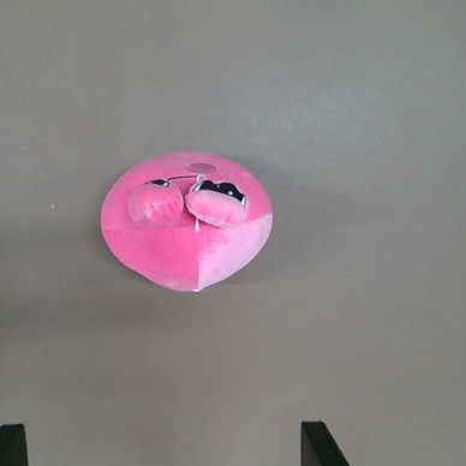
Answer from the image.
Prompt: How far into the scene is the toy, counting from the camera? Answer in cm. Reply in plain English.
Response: Close to 43.2 centimetres.

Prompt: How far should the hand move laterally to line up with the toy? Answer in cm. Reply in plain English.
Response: My estimate is 0.8 centimetres to the right.

